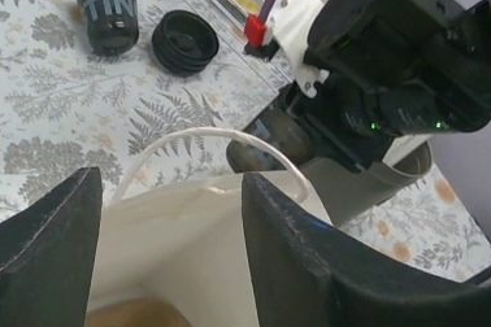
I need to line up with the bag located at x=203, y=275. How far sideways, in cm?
right: 2.5 cm
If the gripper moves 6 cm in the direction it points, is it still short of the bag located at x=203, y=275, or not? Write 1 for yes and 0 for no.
1
